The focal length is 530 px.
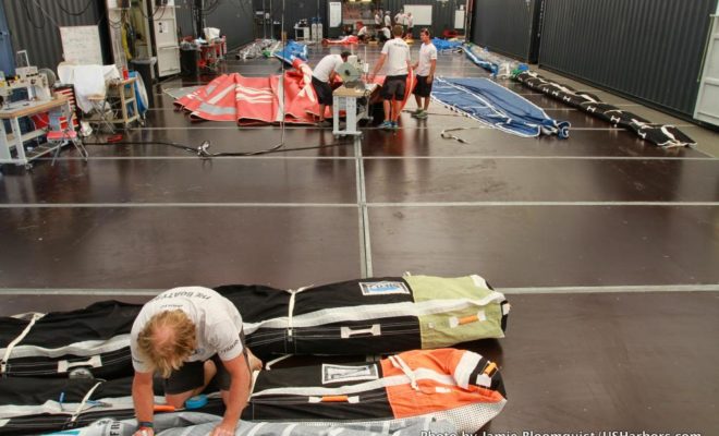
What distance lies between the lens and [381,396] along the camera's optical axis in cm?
258

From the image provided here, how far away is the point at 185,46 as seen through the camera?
47.5ft

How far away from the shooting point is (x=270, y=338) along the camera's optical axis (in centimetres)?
301

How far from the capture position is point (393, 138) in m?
8.18

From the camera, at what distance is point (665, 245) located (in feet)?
14.9

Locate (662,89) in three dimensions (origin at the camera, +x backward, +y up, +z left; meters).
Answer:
(-9.80, 2.36, -5.58)

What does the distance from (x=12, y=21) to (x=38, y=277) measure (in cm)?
557

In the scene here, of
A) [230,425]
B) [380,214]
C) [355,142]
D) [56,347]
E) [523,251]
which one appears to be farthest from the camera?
[355,142]

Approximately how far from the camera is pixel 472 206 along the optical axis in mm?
5434

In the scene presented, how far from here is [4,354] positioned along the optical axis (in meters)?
2.81

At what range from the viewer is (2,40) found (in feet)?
24.0

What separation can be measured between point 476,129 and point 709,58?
3.77 meters

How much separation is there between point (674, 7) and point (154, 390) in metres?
10.5

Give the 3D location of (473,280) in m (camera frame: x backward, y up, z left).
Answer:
(-3.39, -0.40, -0.72)

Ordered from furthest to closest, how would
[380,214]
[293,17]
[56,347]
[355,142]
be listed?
[293,17]
[355,142]
[380,214]
[56,347]

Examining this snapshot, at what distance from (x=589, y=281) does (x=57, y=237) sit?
4475mm

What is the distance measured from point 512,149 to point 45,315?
20.4ft

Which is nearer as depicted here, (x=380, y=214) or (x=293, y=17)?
(x=380, y=214)

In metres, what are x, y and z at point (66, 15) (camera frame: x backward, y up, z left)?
(-9.47, 3.59, 5.20)

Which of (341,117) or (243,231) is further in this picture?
(341,117)

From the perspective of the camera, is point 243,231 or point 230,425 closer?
point 230,425

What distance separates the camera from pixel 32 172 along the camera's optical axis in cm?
650

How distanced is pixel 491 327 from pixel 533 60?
54.0 feet
